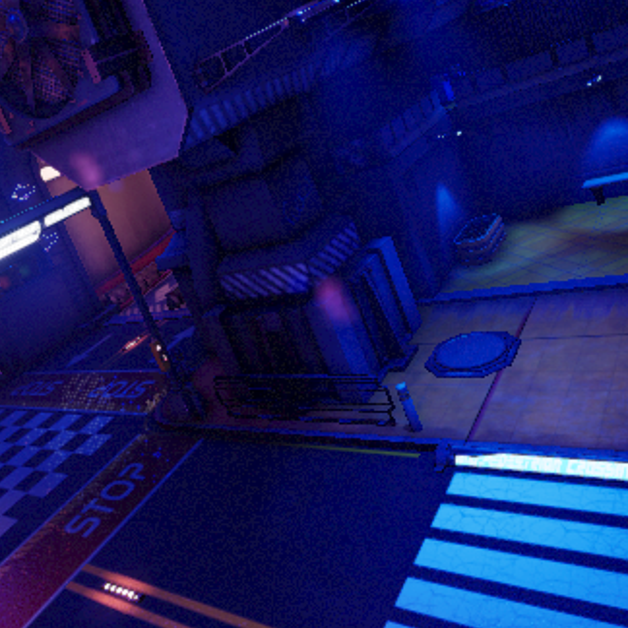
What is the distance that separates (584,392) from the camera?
1360 centimetres

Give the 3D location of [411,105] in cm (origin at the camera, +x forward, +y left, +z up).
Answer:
(2051, -308, 691)

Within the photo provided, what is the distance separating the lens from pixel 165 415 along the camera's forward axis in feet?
60.8

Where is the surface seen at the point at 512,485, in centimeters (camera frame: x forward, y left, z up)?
(1220, -327, -284)

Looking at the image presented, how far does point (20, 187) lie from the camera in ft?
94.7

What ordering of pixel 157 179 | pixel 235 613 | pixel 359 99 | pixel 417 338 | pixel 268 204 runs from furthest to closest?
1. pixel 359 99
2. pixel 157 179
3. pixel 417 338
4. pixel 268 204
5. pixel 235 613

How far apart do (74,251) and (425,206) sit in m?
19.5

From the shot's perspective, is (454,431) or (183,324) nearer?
(454,431)

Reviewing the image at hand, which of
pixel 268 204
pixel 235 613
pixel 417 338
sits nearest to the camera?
pixel 235 613

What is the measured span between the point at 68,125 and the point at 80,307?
70.6 feet

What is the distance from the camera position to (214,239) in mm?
17770

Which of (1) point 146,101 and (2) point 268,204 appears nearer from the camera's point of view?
(1) point 146,101

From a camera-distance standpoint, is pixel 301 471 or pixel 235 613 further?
pixel 301 471

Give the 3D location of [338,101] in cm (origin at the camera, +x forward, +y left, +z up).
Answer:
(2056, -74, 719)

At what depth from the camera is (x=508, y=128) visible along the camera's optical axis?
873 inches

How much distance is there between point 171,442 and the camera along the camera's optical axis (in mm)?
17378

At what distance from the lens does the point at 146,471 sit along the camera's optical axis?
16.4 m

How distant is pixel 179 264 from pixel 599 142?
1394cm

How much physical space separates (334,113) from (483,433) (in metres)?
11.5

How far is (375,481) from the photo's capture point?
1338cm

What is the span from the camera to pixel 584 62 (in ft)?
66.2

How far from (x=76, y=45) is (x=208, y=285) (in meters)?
8.42

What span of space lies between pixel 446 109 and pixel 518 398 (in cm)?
1293
